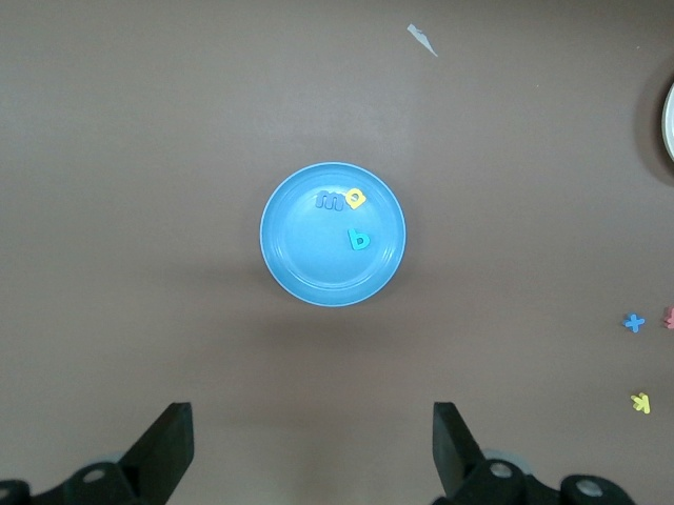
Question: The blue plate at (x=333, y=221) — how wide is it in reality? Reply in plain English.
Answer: The breadth of the blue plate at (x=333, y=221) is about 7.7 inches.

